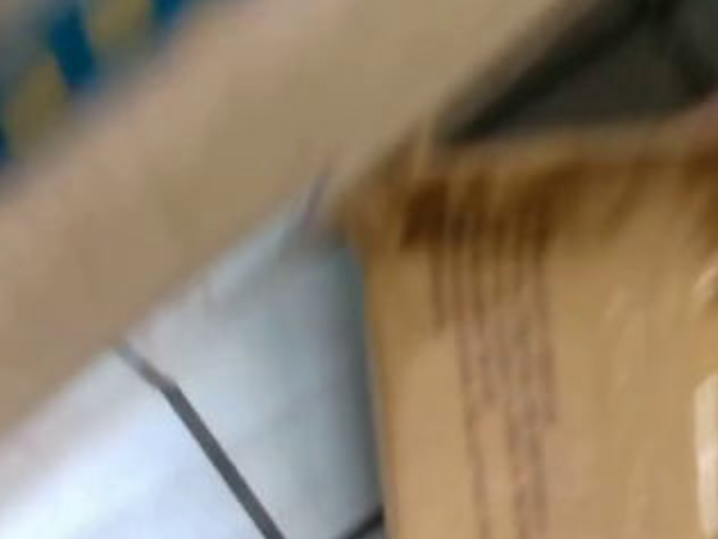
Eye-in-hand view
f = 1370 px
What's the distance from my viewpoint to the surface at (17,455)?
Roughly 216 mm.
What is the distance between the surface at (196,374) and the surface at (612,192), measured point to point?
Roughly 75 mm.
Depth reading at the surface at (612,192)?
Roughly 183 mm.
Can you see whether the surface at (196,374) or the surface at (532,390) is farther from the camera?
The surface at (196,374).
